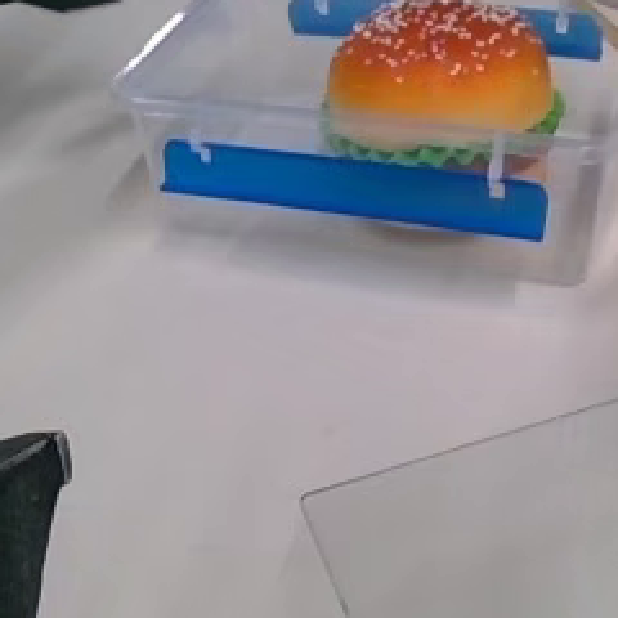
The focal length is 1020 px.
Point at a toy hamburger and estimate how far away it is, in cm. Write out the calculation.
Pixel: (428, 65)
Opposite edges: (328, 81), (549, 81)
Size in the image = 549 - 328 = 221 px
Actual size ≈ 8.7 cm
Depth = focal length · actual size / size in the image = 1020 · 8.7 / 221 = 40.2 cm
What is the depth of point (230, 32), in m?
0.46
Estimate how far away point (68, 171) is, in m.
0.46
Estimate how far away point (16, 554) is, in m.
0.09
